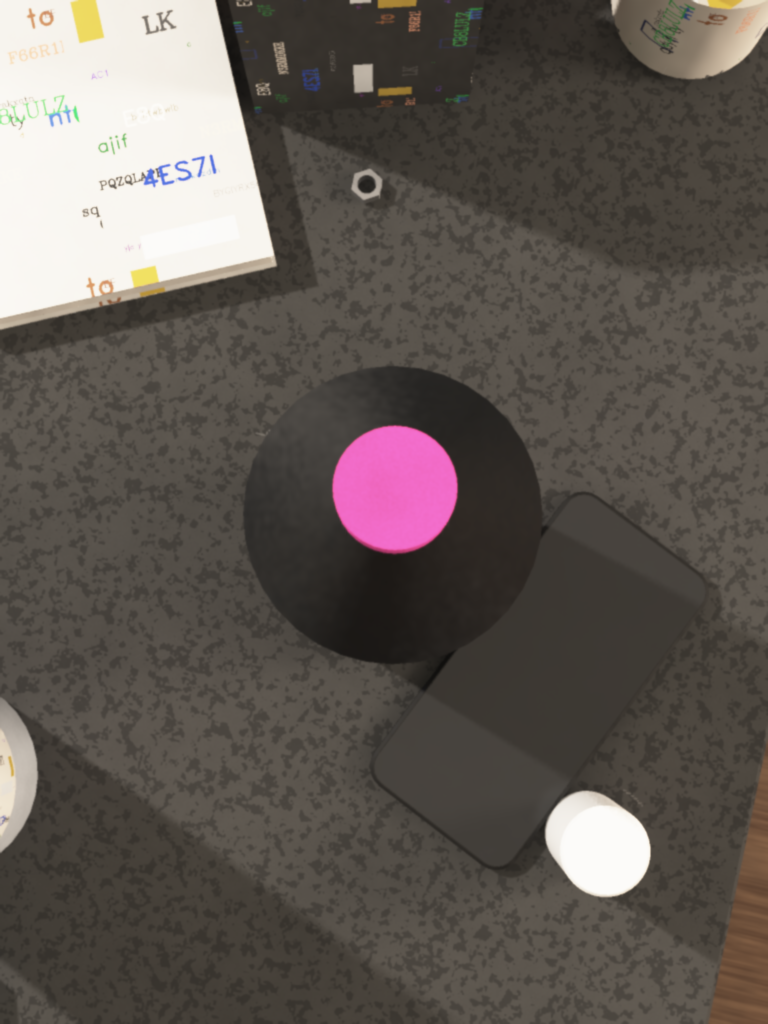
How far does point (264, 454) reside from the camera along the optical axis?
435 mm

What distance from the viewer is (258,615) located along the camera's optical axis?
66.8cm

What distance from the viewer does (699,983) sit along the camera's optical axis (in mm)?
655

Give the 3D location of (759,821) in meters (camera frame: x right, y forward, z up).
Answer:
(0.351, 1.394, -0.289)

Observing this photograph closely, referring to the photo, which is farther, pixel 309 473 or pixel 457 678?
pixel 457 678

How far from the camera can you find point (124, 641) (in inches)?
26.26

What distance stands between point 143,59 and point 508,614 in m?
0.297

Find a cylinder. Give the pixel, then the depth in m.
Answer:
(597, 843), 0.602 m

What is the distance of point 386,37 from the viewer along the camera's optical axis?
60.7 centimetres

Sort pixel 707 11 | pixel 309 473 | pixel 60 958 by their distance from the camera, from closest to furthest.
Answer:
pixel 309 473
pixel 707 11
pixel 60 958

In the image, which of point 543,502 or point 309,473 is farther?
point 543,502

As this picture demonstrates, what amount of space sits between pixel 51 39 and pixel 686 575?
0.371 meters

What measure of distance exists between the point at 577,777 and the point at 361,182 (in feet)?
0.937

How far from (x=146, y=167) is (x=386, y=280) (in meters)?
0.118

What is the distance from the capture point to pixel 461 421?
415mm

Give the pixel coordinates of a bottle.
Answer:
(392,515)

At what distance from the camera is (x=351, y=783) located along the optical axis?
66.2cm

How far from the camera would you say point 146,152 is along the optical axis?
665 mm

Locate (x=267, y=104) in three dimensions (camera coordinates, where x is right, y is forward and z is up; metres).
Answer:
(-0.053, 0.675, 0.184)
